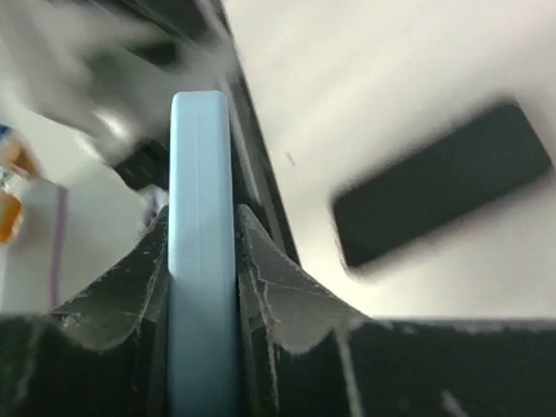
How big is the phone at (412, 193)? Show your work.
Real span ≈ 14.2 cm
Edge pixels: (337, 231), (534, 132)
Apparent span = √((534 − 337)² + (231 − 132)²) = 220 px
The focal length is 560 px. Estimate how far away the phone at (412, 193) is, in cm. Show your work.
Depth = focal length × real span ÷ apparent span = 560 × 14.2 ÷ 220 = 36.1 cm
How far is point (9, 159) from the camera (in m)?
0.87
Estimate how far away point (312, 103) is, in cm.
49.3
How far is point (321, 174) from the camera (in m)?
0.45
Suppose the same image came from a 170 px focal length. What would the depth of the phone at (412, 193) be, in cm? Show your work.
Depth = focal length × real span ÷ apparent span = 170 × 14.2 ÷ 220 = 11.0 cm
